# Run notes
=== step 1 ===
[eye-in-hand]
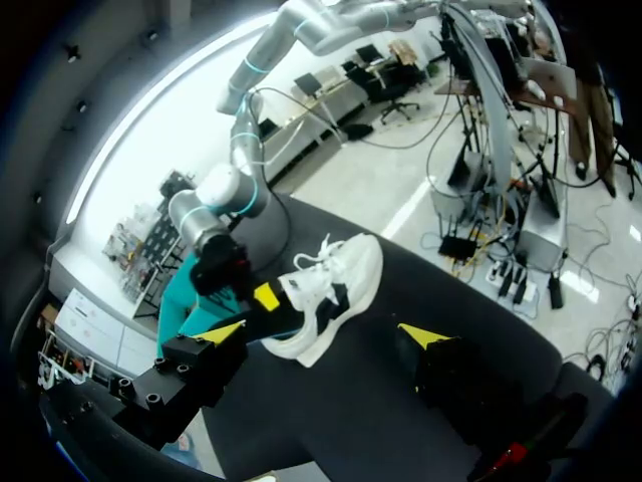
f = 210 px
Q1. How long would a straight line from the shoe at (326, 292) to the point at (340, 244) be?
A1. The distance is about 11.1 cm.

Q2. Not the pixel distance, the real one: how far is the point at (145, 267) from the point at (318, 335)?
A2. Straight line: 334.1 cm.

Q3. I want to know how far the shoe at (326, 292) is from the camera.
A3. 34.5 cm.

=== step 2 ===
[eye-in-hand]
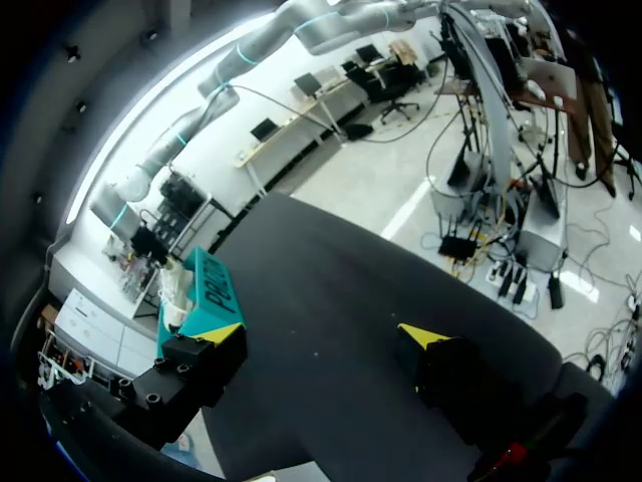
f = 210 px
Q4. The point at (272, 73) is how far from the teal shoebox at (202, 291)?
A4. Looks like 342.3 cm.

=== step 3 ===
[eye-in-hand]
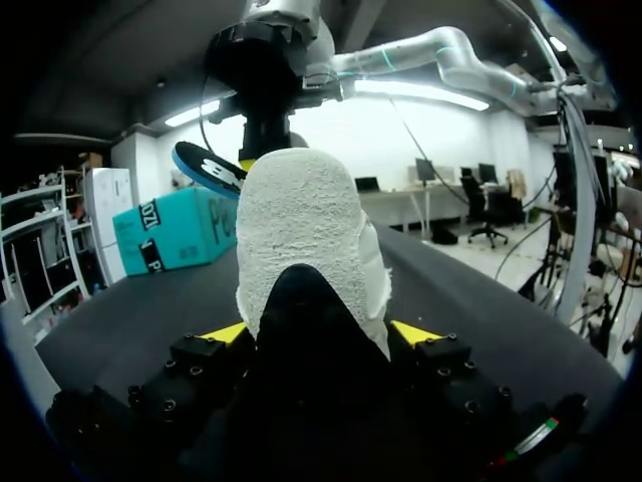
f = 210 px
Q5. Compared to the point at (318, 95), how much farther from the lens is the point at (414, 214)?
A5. 322.8 cm farther.

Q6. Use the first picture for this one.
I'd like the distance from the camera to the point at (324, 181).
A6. Around 247.8 cm.

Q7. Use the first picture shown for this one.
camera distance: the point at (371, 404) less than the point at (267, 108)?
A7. Yep

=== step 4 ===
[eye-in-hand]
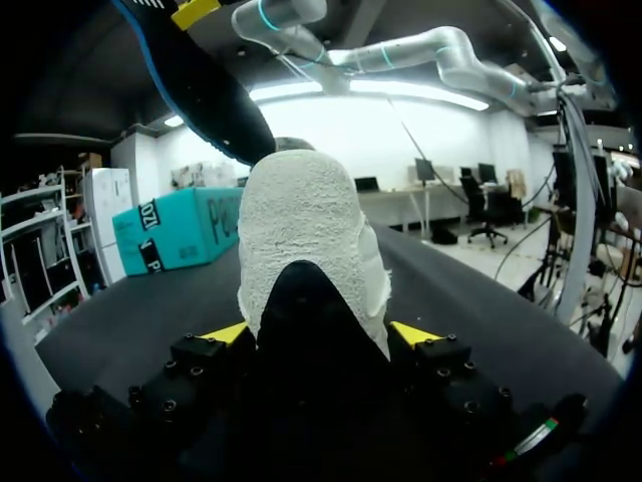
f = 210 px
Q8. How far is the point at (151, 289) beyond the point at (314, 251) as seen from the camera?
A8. Just about 20.6 cm.

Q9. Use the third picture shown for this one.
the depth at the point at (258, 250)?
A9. Roughly 7.3 cm from the viewpoint.

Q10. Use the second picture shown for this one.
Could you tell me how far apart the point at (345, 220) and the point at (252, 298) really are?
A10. ~34.8 cm

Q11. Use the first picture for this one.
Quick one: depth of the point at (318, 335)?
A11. About 35.0 cm.

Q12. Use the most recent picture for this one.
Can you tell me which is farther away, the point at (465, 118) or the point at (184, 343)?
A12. The point at (465, 118) is more distant.

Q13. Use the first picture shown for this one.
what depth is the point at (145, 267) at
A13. 237.9 cm or so.

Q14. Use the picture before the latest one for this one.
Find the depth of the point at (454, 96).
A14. Depth: 253.9 cm.

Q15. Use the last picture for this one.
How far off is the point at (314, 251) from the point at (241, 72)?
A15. Close to 361.1 cm.

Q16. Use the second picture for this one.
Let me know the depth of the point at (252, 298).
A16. 58.5 cm or so.

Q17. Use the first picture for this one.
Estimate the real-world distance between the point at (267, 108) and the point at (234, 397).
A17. Roughly 337.5 cm.

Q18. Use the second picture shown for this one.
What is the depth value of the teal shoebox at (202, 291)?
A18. Roughly 48.7 cm from the viewpoint.

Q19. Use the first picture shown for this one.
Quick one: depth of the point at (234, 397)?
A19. Roughly 39.4 cm from the viewpoint.

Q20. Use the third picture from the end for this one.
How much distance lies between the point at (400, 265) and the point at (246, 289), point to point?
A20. Approximately 47.1 cm.

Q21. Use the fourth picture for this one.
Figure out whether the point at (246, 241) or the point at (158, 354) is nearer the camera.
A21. The point at (246, 241) is nearer.

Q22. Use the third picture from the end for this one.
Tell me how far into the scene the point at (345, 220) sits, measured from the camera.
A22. Roughly 55.7 cm.

